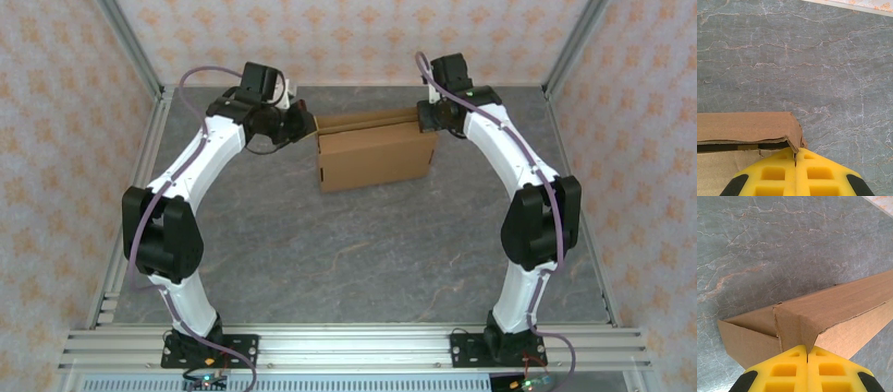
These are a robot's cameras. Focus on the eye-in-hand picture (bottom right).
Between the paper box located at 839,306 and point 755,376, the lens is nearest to point 755,376.
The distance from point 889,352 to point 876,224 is 49.3cm.
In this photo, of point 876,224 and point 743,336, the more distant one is point 876,224.
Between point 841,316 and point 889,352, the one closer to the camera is point 841,316.
